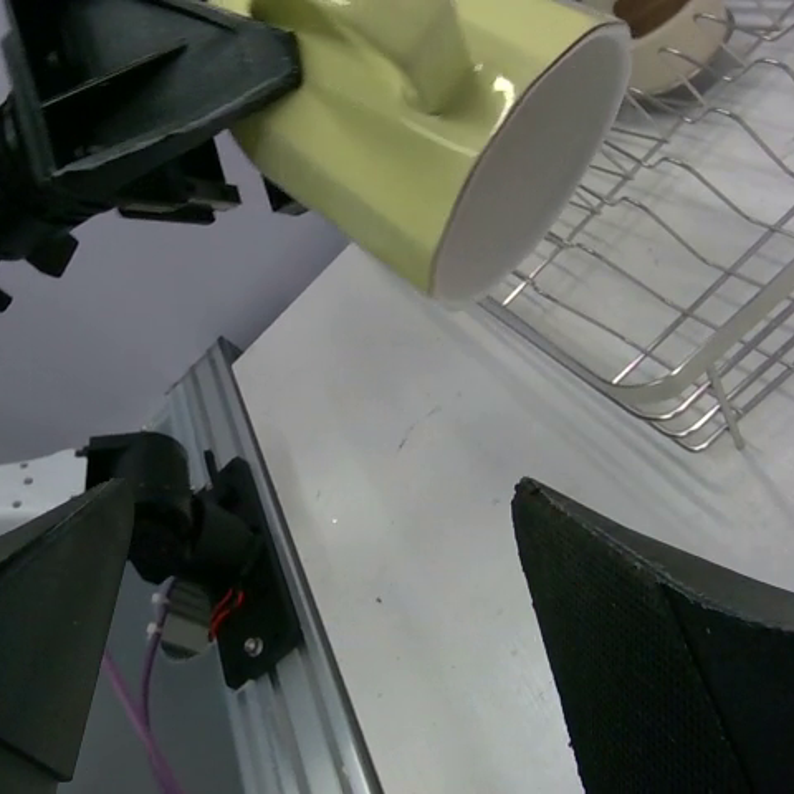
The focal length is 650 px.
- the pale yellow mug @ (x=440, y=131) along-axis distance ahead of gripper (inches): 2
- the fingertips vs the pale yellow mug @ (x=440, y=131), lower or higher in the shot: lower
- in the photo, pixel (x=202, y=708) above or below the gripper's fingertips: below
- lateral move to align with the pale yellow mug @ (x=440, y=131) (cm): right by 3
